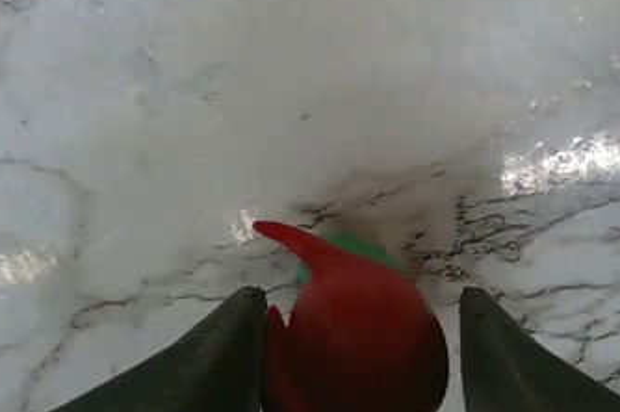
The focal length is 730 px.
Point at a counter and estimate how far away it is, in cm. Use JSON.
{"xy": [71, 28], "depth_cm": 15.5}
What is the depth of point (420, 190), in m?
0.167
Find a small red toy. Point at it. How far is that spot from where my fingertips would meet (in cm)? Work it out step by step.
Where the fingertips would meet: at (361, 295), depth ≈ 14.9 cm
Small red toy: at (355, 372), depth ≈ 13.4 cm
Ahead = object depth - fingertip depth = 13.4 - 14.9 = -1.5 cm
Right of the fingertips ≈ 0.0 cm
Down from the fingertips ≈ 1.2 cm
Distance = √(ahead² + right² + down²) = √((-1.5)² + 0.0² + 1.2²) = 1.9 cm
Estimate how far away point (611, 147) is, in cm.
16.3
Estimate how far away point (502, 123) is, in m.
0.161
